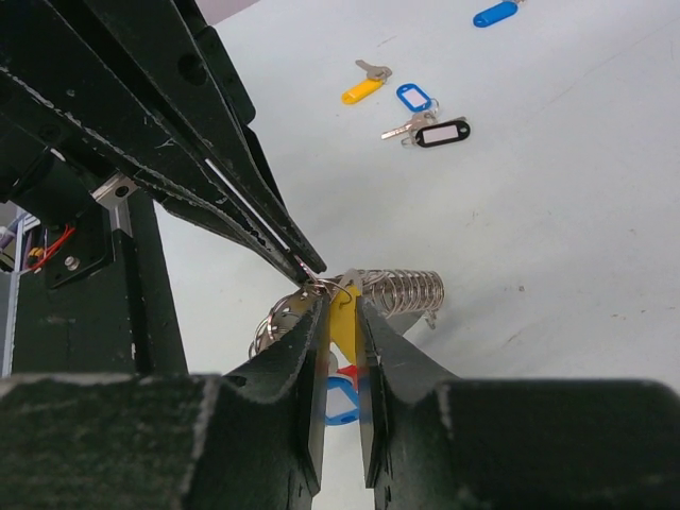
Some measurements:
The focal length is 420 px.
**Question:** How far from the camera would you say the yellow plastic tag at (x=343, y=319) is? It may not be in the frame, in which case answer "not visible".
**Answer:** Maybe 16 centimeters.

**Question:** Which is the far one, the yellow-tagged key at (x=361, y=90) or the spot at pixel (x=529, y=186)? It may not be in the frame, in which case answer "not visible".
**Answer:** The yellow-tagged key at (x=361, y=90) is the more distant one.

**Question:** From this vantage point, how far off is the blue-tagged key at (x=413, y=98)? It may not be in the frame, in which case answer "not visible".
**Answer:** Looks like 41 centimeters.

